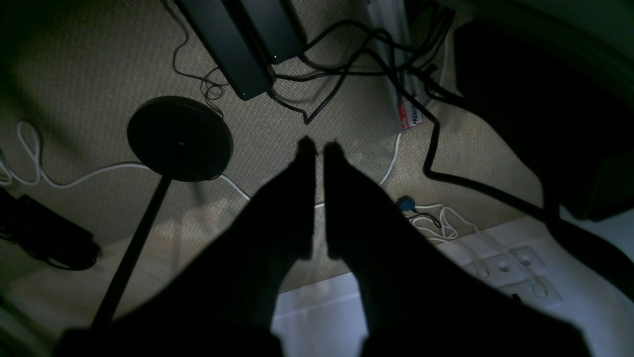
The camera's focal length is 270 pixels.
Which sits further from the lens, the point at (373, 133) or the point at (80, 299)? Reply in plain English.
Depth comparison of the point at (80, 299) and the point at (373, 133): the farther is the point at (80, 299).
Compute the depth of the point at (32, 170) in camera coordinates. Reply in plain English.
Measured from the camera, the point at (32, 170) is 68.1 centimeters away.
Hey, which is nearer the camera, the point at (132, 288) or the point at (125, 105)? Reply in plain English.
The nearer to the camera, of the point at (132, 288) and the point at (125, 105), is the point at (125, 105).
